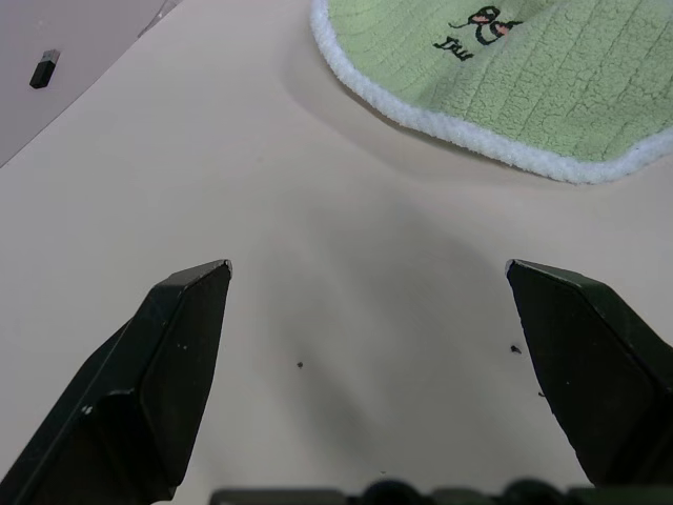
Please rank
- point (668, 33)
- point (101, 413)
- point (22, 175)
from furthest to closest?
1. point (22, 175)
2. point (668, 33)
3. point (101, 413)

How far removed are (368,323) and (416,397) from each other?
0.033m

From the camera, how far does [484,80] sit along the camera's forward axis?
0.174 metres

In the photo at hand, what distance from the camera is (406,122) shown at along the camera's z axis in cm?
18.5

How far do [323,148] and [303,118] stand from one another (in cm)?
2.5

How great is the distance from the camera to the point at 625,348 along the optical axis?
6.4 centimetres

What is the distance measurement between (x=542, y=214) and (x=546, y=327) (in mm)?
84

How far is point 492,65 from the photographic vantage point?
0.575 ft

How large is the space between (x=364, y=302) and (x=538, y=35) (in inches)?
5.30

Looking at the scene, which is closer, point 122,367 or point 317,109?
point 122,367

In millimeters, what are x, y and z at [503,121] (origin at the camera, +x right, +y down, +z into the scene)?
(69, -55, 169)

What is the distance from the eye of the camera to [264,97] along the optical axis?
0.230 metres

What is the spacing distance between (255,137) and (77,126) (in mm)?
150

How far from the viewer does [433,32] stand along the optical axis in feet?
0.683

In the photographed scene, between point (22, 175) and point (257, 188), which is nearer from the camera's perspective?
point (257, 188)

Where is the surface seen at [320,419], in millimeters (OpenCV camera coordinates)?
(-5, 61, 153)

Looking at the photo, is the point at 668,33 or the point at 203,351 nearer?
the point at 203,351

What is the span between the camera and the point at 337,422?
0.494ft

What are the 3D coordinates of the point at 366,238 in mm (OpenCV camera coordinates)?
(13, -7, 176)

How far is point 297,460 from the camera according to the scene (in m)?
0.149

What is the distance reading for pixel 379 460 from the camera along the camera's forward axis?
141 mm

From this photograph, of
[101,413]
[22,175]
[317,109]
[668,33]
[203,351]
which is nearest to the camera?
[101,413]
